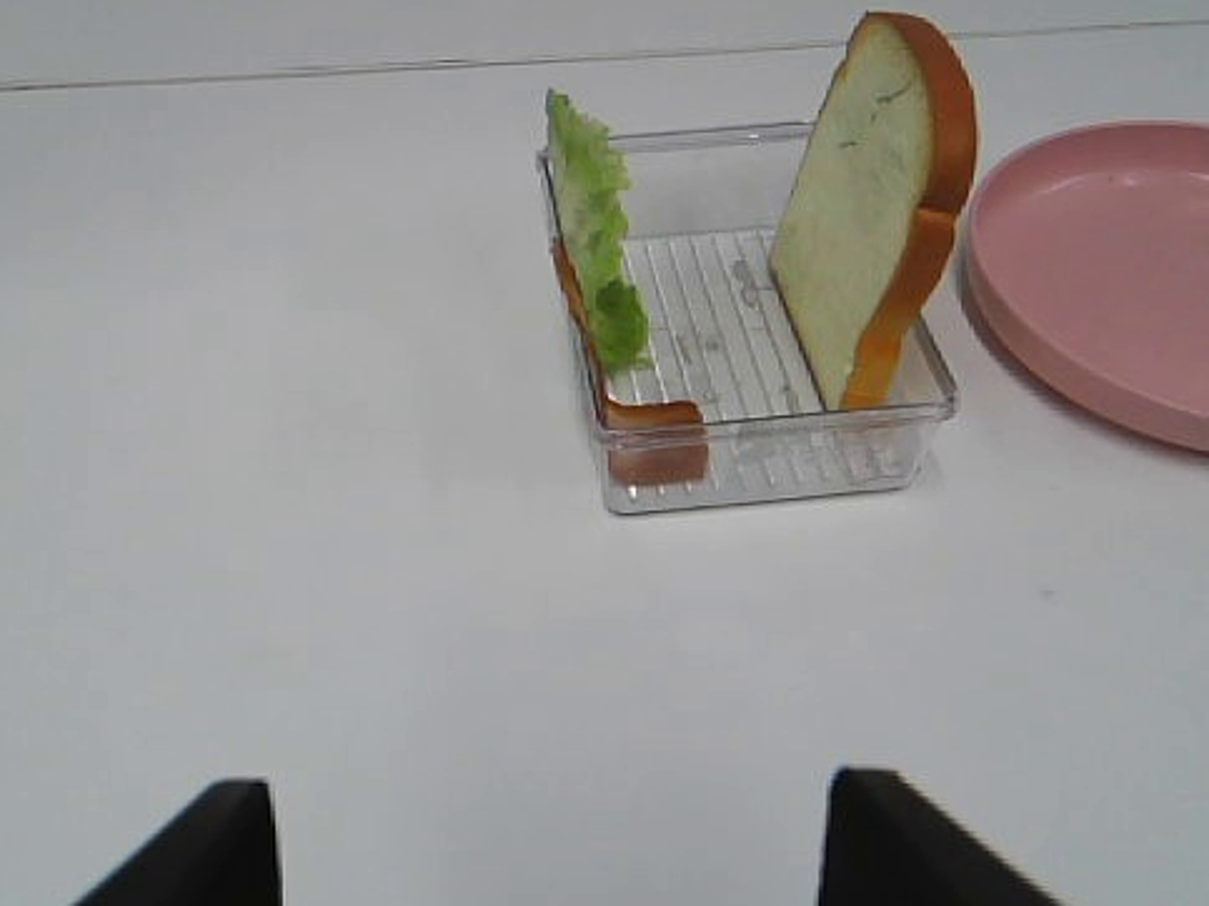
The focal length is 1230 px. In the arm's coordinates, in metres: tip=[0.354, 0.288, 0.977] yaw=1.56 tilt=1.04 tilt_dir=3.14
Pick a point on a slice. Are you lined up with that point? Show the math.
Slice: at (862, 246)
Spot straight below the gripper: below the picture
Gap right in the picture ≈ 0.124 m
Gap up in the picture ≈ 0.331 m
Picture right, in the arm's axes = (cos(yaw), sin(yaw)) = (cos(1.56), sin(1.56)) = (0.011, 1.000)
Picture up, in the arm's axes = (-sin(yaw), cos(yaw)) = (-1.000, 0.011)
Move = gap right × picture right + gap up × picture up = 0.124 × (0.011, 1.000) + 0.331 × (-1.000, 0.011) = (-0.330, 0.128) m
Target = tip + move = (0.354, 0.288) + (-0.330, 0.128) = (0.024, 0.416) m
Length of the move = √((-0.330)² + 0.128²) = 0.354 m
Lined up (within 0.02 m)? 0.354 ≥ 0.02, so no
